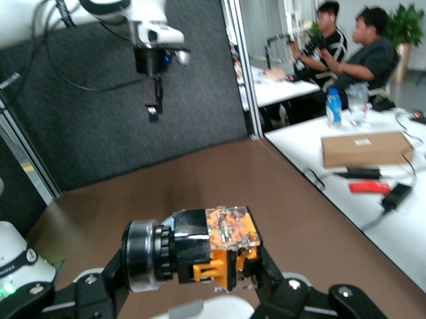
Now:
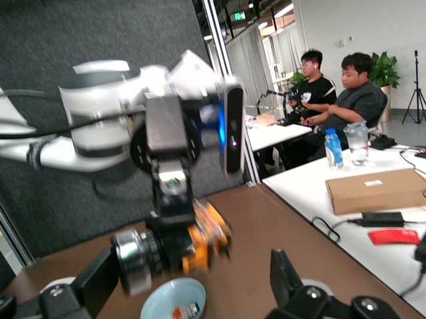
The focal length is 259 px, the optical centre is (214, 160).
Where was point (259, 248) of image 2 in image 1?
[255, 191]
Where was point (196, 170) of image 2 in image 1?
[204, 122]
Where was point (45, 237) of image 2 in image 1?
[69, 175]
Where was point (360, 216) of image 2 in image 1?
[345, 171]
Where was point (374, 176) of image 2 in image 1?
[364, 136]
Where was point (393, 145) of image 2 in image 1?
[391, 108]
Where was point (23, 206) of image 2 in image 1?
[49, 146]
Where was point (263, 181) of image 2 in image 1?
[265, 135]
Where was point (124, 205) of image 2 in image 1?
[137, 150]
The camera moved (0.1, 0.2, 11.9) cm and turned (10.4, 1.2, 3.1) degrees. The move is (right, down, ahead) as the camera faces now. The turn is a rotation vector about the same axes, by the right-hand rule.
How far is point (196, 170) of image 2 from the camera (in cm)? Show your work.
In image 1: (204, 122)
Lens distortion: small
Without the rotation = (204, 122) rotated by (-10.4, -1.2, -3.1) degrees = (198, 170)
Parallax in x = 198 − 196 = 2 px, too small to triangulate
Depth by eye ≈ 134.5 cm
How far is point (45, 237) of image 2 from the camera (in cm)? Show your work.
In image 1: (69, 175)
Lens distortion: small
Without the rotation = (69, 175) rotated by (-10.4, -1.2, -3.1) degrees = (60, 232)
Parallax in x = 60 − 45 = 15 px
Pixels from centre = 60 − 214 = -154 px
Depth = (focal length × move right − pixels from centre × move ahead) / parallax = (259 × 0.1 − (-154) × 11.9) / 15 = (25.9 − (-1832.6)) / 15 = 1858.5 / 15 = 123.9 cm
